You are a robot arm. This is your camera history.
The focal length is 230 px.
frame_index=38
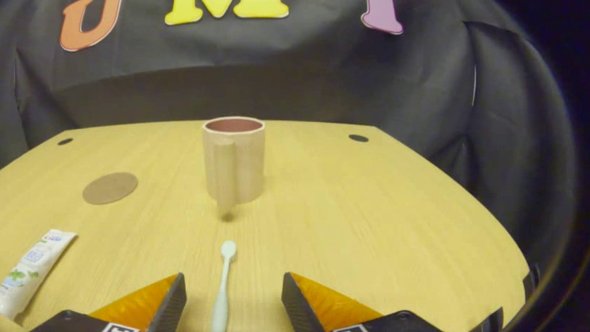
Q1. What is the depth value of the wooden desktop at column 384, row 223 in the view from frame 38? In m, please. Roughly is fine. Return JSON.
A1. {"estimate_m": 0.27}

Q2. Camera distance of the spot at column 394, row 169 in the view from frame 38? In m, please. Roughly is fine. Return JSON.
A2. {"estimate_m": 0.44}

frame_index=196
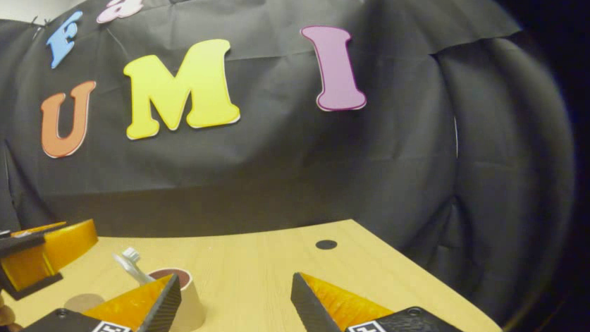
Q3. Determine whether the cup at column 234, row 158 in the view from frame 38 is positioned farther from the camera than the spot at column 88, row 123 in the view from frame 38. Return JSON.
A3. {"estimate": false}

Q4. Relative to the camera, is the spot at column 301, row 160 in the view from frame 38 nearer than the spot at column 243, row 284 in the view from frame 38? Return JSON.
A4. {"estimate": false}

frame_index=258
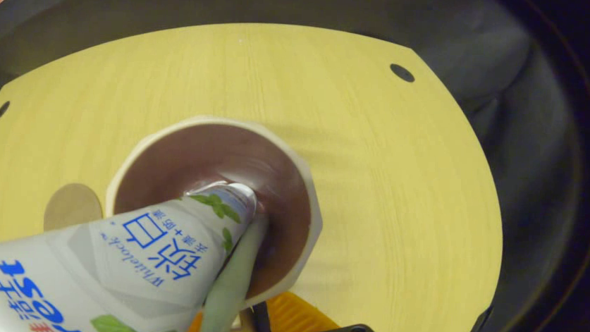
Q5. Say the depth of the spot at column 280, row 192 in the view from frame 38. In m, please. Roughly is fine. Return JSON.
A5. {"estimate_m": 0.32}

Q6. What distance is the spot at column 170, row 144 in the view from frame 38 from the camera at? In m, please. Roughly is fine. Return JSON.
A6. {"estimate_m": 0.45}

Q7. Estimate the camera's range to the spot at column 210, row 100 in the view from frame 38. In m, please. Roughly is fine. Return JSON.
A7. {"estimate_m": 0.61}

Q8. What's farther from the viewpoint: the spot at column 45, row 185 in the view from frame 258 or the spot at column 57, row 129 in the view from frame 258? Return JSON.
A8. {"estimate": "spot at column 57, row 129 in the view from frame 258"}

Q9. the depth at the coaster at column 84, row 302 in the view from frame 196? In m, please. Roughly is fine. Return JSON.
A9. {"estimate_m": 0.21}

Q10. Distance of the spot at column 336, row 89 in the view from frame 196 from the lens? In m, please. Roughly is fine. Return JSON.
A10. {"estimate_m": 0.61}

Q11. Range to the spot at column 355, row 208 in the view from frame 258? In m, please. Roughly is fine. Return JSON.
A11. {"estimate_m": 0.20}

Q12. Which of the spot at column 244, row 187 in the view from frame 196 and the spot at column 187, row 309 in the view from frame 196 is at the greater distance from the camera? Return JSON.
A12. {"estimate": "spot at column 244, row 187 in the view from frame 196"}

